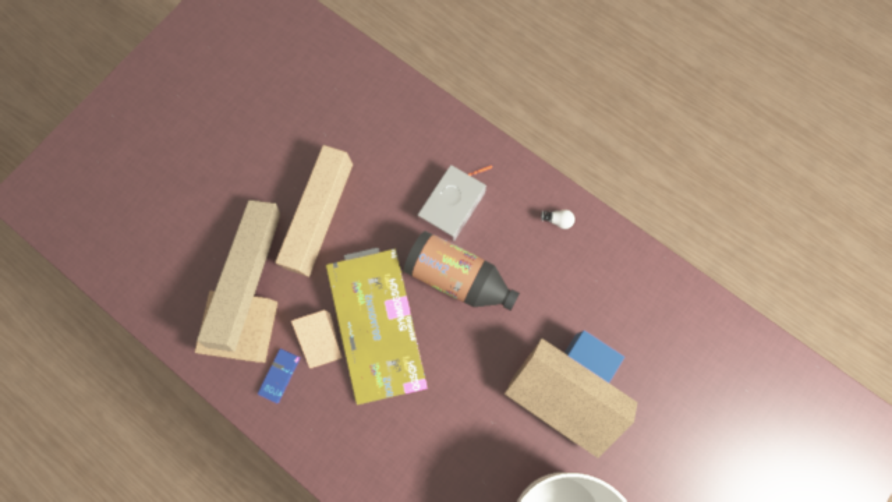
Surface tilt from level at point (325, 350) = 26 degrees
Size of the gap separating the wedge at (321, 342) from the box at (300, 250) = 6.4cm
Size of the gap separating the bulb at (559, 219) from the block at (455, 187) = 9.3cm
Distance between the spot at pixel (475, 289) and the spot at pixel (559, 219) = 17.7cm
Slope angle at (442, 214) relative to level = 0 degrees
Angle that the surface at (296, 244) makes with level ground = 0 degrees
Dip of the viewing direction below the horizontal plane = 77 degrees
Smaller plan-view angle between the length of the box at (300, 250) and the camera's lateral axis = 72 degrees
